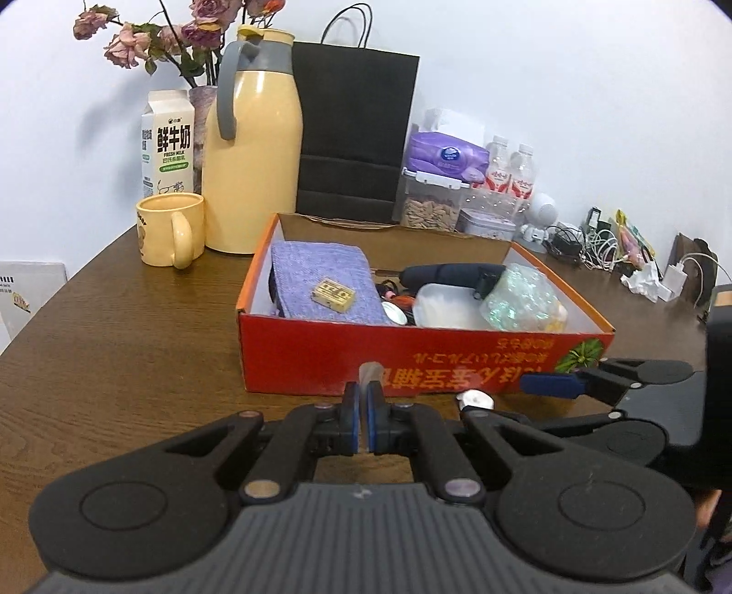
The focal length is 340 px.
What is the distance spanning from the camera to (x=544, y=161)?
668 mm

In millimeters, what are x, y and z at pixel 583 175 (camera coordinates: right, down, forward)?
(557, -330, 690)

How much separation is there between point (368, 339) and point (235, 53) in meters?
0.343

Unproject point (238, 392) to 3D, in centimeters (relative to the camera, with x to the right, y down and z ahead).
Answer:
(-9.4, 6.6, 23.9)

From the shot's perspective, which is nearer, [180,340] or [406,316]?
[180,340]

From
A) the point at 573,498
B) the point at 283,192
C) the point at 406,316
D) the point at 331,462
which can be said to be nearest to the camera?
the point at 573,498

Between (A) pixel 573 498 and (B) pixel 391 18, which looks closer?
(A) pixel 573 498

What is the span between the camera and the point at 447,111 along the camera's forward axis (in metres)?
0.564

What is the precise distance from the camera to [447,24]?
1.636 ft

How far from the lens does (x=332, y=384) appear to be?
24.2 centimetres

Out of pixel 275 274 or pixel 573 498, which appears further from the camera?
pixel 275 274

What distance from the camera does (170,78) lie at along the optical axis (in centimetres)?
49.3

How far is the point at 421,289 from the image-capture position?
301mm

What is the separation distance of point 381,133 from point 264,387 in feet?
1.493

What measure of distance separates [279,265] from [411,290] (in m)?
0.153

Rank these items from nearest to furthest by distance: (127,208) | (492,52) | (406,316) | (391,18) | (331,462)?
(331,462)
(406,316)
(391,18)
(492,52)
(127,208)

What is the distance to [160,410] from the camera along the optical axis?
207mm

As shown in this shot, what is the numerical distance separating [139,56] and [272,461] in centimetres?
56.5

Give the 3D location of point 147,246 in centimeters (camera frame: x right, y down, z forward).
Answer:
(-27.5, -7.5, 36.8)

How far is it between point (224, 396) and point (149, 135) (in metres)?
0.430

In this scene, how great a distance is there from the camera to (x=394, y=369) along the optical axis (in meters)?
0.239

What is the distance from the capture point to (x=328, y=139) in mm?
517

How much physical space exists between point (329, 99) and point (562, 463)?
57.2 cm
